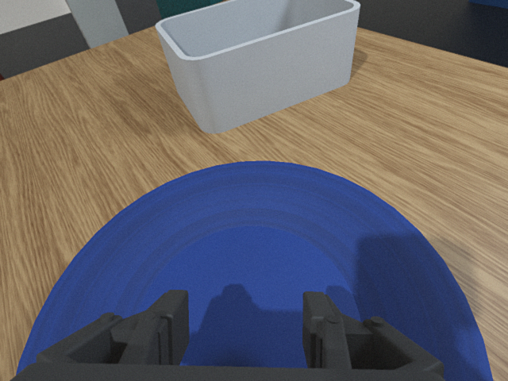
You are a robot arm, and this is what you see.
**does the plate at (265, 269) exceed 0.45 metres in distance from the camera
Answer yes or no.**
no

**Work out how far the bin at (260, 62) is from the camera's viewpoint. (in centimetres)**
about 26.0 centimetres

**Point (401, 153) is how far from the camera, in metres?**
about 0.244 metres

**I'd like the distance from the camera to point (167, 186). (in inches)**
about 8.6 inches

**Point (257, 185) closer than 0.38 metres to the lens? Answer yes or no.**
yes

